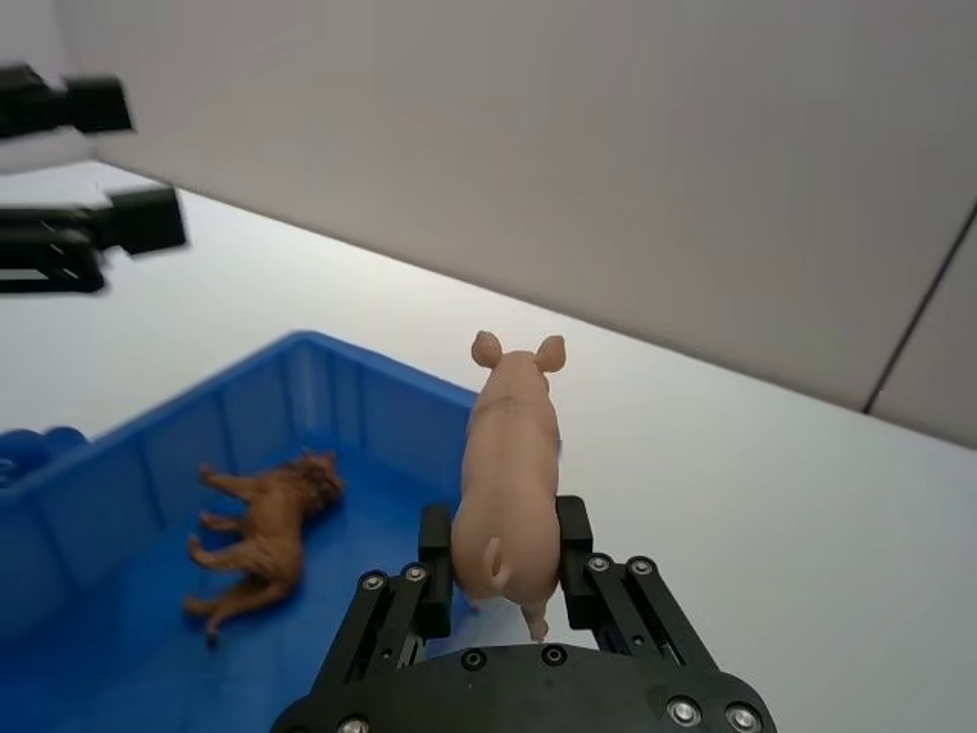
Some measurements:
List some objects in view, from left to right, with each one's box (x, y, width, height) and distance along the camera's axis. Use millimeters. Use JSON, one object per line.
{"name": "blue plastic object", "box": [0, 333, 475, 400], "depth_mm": 281}
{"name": "brown lion figurine", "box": [183, 450, 162, 196], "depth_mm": 304}

